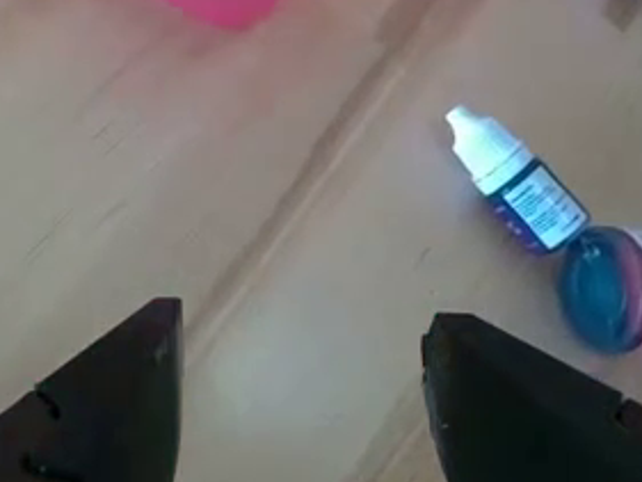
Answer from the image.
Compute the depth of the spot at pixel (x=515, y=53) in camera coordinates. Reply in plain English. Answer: From the lens, the spot at pixel (x=515, y=53) is about 236 millimetres away.
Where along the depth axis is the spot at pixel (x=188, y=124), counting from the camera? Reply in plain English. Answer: Seen from the camera, the spot at pixel (x=188, y=124) lies at a depth of 196 millimetres.
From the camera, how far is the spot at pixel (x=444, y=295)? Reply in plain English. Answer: The camera sees the spot at pixel (x=444, y=295) at a depth of 210 millimetres.
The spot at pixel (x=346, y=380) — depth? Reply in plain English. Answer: The spot at pixel (x=346, y=380) appears at a camera distance of 196 millimetres.
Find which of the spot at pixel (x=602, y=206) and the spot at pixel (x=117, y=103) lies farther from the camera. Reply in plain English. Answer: As for the spot at pixel (x=602, y=206) and the spot at pixel (x=117, y=103), the farther away is the spot at pixel (x=602, y=206).
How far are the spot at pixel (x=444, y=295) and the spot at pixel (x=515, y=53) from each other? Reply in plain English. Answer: The distance from the spot at pixel (x=444, y=295) to the spot at pixel (x=515, y=53) is 82 millimetres.
